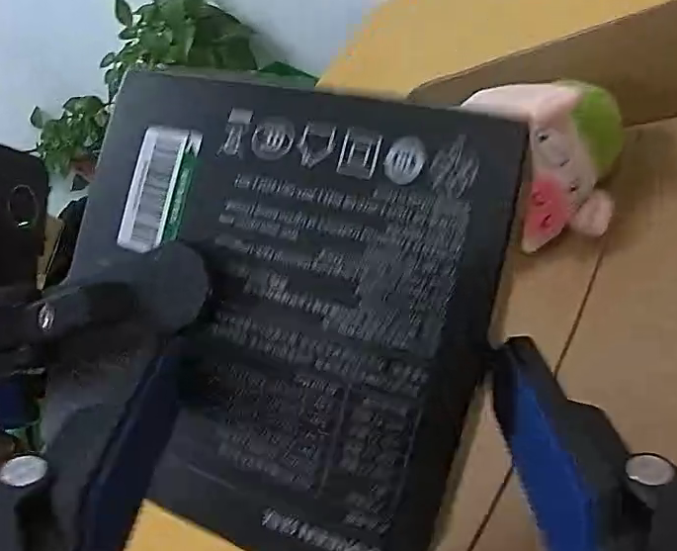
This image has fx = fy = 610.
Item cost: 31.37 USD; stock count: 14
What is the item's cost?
The item costs 31.37 USD.
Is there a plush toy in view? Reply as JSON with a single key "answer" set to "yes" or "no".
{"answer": "yes"}
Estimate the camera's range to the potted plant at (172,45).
Estimated at 47.2 inches.
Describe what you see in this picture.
Your gripper with blue-lined fingers is at a black box covered in small printed text and symbols, with a pink and green plush toy on a brown surface to the right and a leafy green plant behind.
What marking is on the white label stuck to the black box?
The white label is marked with a barcode of dark parallel lines.
